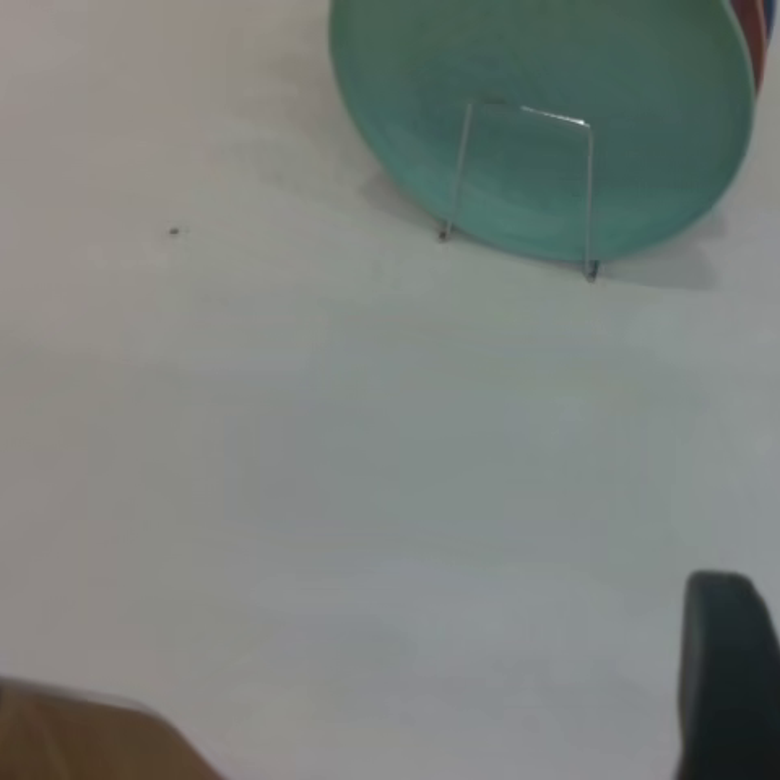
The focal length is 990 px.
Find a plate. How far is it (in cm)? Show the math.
Location: (537, 67)
Endpoints: (364, 140), (748, 140)
Apparent size = 748 − 364 = 384 px
Actual size ≈ 20.3 cm
Distance = focal length × actual size / apparent size = 990 × 20.3 / 384 = 52.3 cm
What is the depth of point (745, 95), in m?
0.47
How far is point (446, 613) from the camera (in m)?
0.44
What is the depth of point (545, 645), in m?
0.43
